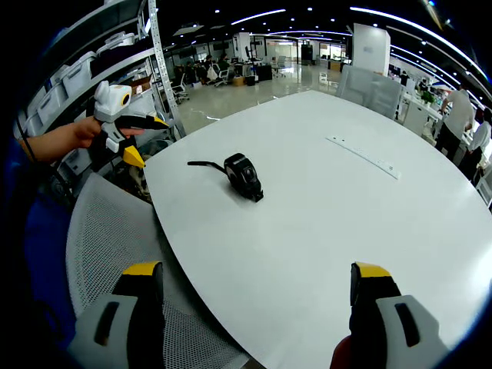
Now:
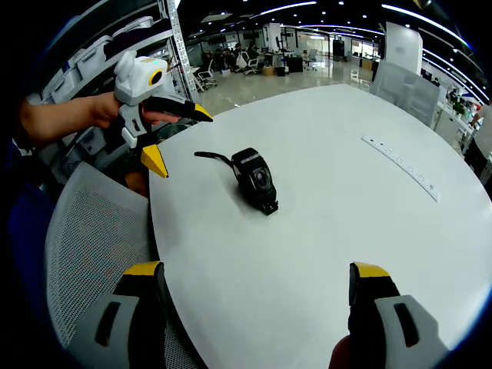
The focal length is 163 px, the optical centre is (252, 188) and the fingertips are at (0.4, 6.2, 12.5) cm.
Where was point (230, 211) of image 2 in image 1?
[226, 203]
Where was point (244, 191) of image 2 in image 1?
[235, 186]
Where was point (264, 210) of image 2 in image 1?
[253, 198]
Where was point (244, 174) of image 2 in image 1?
[237, 172]
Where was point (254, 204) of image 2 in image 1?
[245, 194]
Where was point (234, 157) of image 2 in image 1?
[226, 160]
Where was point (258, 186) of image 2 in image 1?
[248, 180]
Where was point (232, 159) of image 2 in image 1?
[225, 163]
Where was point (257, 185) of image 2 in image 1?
[247, 179]
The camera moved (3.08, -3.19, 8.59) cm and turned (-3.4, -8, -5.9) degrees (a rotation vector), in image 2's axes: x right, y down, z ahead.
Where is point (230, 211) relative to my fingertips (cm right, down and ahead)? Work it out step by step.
Same point in image 1: (226, 203)
Lens distortion: small
Without the rotation = (226, 203) rotated by (3.4, 8, 5.9) degrees = (248, 192)
Shift in y = 192 − 211 = -19 px
Pixels from centre = 192 − 188 = 4 px
Depth = (focal length × move down − pixels from centre × move ahead) / shift = (163 × (-3.19) − 4 × 8.59) / (-19) = (-519.97 − 34.36) / (-19) = -554.33 / (-19) = 29.2 cm
Right of the camera = (x − centre x) × depth / focal length = (230 − 252) × 29.2 / 163 = -3.9 cm
Down from the camera = (y − centre y) × depth / focal length = (211 − 188) × 29.2 / 163 = 4.1 cm
From the fingertips = (right, down, depth) − fingertips = (-3.9, 4.1, 29.2) − (0.4, 6.2, 12.5) = (-4.3, -2.1, 16.7) cm
Is that point where the fingertips would close? no
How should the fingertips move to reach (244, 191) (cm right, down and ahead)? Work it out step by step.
Same point in image 1: (235, 186)
Lens distortion: small
Without the rotation = (235, 186) rotated by (3.4, 8, 5.9) degrees = (259, 176)
Shift in x = 259 − 244 = 15 px
Pixels from centre = 259 − 252 = 7 px
Depth = (focal length × move right − pixels from centre × move ahead) / shift = (163 × 3.08 − 7 × 8.59) / 15 = (502.04 − 60.13) / 15 = 441.91 / 15 = 29.5 cm
Right of the camera ≈ -1.5 cm
Down from the camera ≈ 0.4 cm
From the fingertips = (right, down, depth) − fingertips = (-1.5, 0.4, 29.5) − (0.4, 6.2, 12.5) = (-1.9, -5.8, 17.0) cm
Is that point where the fingertips would close? no
